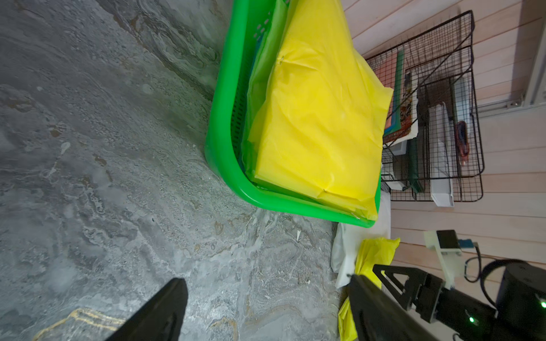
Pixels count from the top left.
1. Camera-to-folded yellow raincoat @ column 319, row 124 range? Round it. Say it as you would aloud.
Twenty-four centimetres.
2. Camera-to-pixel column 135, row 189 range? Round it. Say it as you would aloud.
Nineteen centimetres.
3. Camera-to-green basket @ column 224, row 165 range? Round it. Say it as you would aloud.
Fifteen centimetres.
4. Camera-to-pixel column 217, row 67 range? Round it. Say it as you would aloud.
Twenty-six centimetres.
